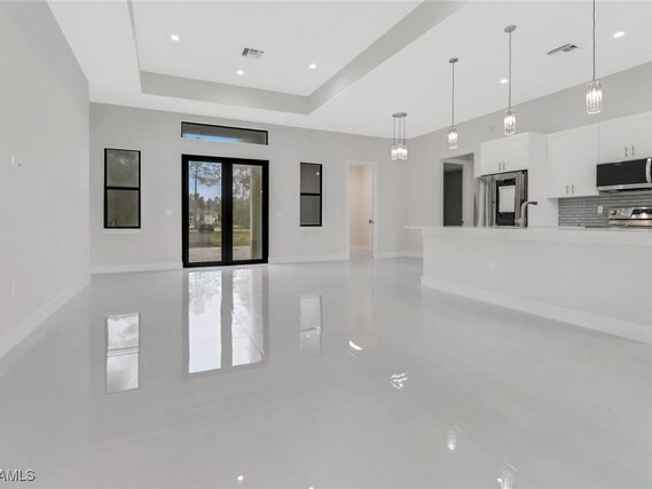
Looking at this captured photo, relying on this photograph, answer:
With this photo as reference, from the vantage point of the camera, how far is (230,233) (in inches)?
330

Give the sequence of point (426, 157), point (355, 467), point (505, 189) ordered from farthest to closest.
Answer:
point (426, 157)
point (505, 189)
point (355, 467)

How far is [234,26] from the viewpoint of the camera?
5163 mm

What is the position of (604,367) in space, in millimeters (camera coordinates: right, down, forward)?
(1878, 828, 2636)

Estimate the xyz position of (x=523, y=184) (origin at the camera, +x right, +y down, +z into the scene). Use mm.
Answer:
(3416, -1033, 6760)

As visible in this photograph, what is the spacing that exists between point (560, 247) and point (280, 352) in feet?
9.96

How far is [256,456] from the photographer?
160 centimetres

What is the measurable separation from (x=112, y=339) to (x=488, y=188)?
22.6 ft

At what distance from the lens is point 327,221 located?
9501mm

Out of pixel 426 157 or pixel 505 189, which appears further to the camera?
pixel 426 157

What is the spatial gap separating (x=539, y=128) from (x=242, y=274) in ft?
19.4

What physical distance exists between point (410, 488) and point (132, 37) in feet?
17.8

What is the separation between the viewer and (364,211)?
12.8 meters

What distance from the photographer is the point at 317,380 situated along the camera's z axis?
7.78 feet

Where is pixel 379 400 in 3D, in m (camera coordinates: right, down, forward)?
(0.29, 0.85, 2.11)

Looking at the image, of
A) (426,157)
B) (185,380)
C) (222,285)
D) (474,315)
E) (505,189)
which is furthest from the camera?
(426,157)

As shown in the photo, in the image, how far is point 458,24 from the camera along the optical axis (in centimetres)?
437

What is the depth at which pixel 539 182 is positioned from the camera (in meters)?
6.58

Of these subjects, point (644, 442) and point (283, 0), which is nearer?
point (644, 442)

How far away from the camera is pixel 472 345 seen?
10.1ft

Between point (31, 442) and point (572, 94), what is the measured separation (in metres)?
7.80

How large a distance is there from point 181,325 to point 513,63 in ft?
18.0

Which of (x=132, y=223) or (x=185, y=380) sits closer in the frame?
(x=185, y=380)
